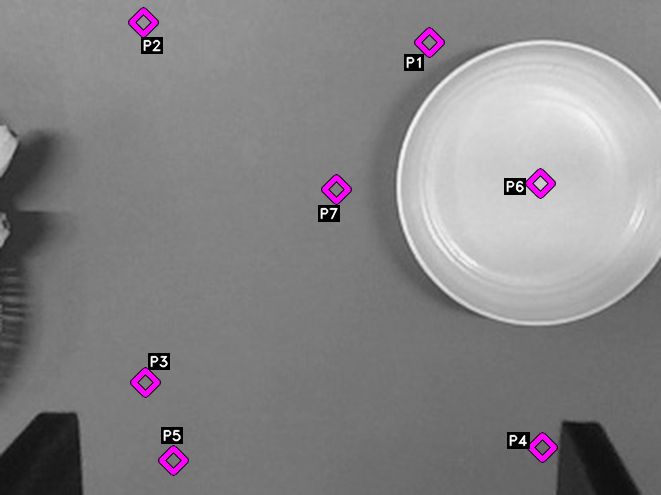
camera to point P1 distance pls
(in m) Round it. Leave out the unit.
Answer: 0.56
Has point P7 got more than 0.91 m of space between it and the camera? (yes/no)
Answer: No.
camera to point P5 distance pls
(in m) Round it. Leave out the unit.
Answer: 0.63
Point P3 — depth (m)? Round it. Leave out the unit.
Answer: 0.62
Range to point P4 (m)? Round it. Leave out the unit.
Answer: 0.62
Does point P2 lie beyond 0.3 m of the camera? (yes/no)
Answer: Yes.
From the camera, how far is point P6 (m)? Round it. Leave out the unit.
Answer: 0.57
